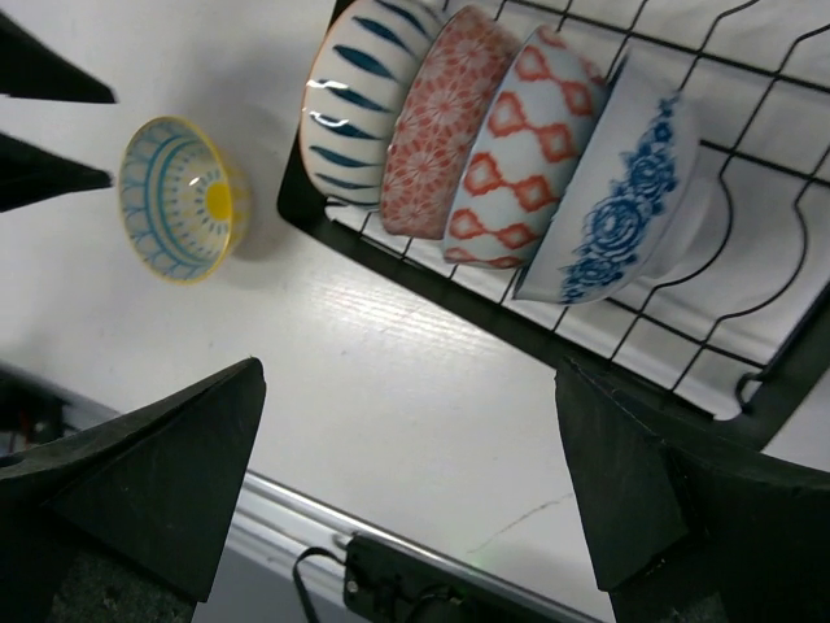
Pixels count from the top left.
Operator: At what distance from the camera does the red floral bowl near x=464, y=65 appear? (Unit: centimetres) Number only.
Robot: 20.7
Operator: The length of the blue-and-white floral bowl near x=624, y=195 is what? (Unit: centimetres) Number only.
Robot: 8.9
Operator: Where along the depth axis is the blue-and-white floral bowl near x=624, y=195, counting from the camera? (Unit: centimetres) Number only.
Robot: 18.3
